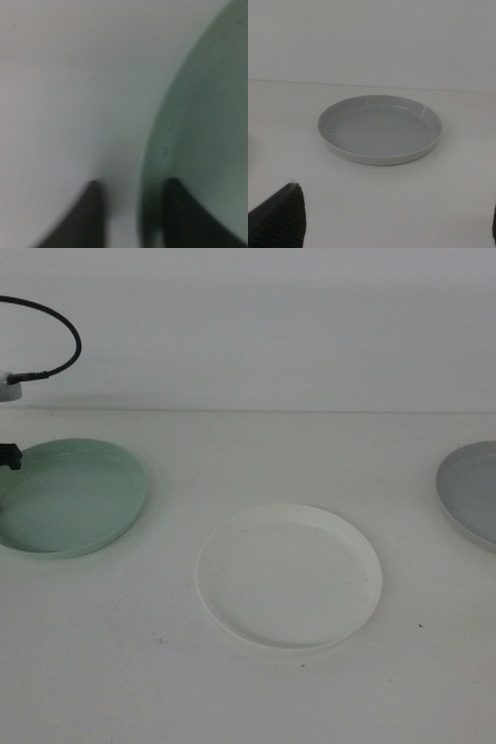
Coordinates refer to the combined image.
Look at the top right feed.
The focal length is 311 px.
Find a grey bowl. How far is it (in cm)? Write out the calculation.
Position in the image: (380, 129)
Edge pixels: (319, 130), (441, 130)
Apparent size = 441 - 319 = 122 px
Actual size ~ 17.7 cm
Distance = focal length * actual size / apparent size = 311 * 17.7 / 122 = 45.1 cm
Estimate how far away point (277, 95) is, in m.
0.581
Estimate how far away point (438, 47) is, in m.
0.584
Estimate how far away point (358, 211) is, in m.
0.333
